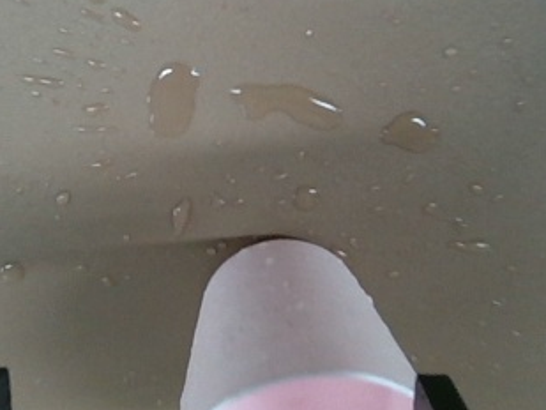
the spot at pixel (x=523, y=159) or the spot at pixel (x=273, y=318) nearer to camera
The spot at pixel (x=273, y=318).
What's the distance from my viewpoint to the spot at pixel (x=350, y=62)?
0.221 meters.
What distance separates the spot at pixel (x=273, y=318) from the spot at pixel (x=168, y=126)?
0.074 meters.
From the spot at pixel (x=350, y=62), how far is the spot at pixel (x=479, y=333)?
0.128 meters.
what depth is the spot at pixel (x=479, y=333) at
0.281 meters.
